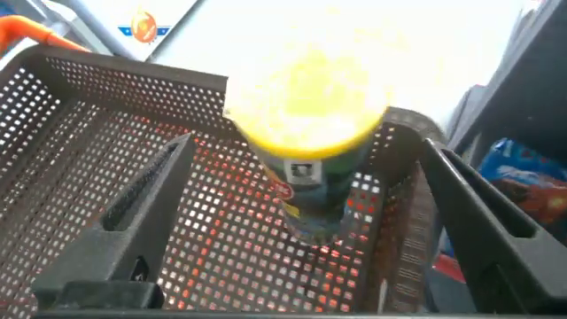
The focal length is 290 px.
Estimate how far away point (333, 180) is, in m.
0.13
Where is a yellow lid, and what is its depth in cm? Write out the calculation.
Position in the image: (306, 105)
Opposite edges: (244, 135), (372, 73)
Apparent size = sqrt((372 - 244)**2 + (135 - 73)**2) = 142 px
Real size ~ 5.5 cm
Distance = focal length * real size / apparent size = 290 * 5.5 / 142 = 11.2 cm
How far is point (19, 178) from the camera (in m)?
0.39
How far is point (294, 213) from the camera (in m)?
0.18
